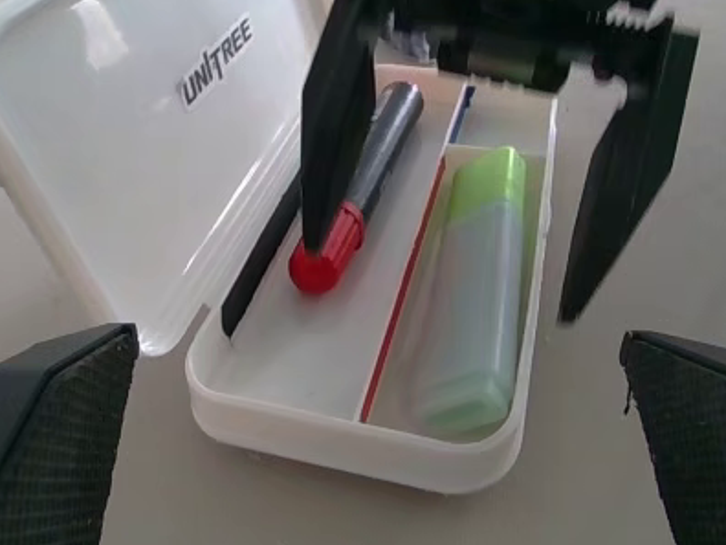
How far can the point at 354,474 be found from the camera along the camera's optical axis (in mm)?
176

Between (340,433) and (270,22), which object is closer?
(340,433)

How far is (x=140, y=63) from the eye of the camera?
0.608 ft

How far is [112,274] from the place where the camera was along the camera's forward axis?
0.167 metres

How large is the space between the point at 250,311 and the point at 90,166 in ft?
0.228

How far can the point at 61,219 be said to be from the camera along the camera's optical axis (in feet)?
0.499

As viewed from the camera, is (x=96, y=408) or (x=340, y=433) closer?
(x=96, y=408)

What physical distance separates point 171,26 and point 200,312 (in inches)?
3.18

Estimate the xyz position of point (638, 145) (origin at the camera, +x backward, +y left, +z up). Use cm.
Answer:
(-16.8, -6.3, 2.9)

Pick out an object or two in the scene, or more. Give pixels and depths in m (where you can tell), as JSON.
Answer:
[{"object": "thin red divider", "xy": [400, 298], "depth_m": 0.210}, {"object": "red marker", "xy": [352, 197]}, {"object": "light green marker", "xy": [470, 294], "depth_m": 0.212}, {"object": "pencil case", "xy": [239, 417], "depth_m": 0.169}]

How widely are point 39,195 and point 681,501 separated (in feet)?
0.421

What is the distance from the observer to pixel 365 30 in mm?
195

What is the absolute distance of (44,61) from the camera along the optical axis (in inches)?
5.99

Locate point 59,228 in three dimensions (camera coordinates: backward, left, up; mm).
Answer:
(-152, 65, 9)

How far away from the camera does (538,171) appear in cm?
25.8

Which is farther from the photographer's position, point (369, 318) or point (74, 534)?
point (369, 318)

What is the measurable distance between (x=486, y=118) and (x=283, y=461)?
17.5 cm

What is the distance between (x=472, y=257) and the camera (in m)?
0.224
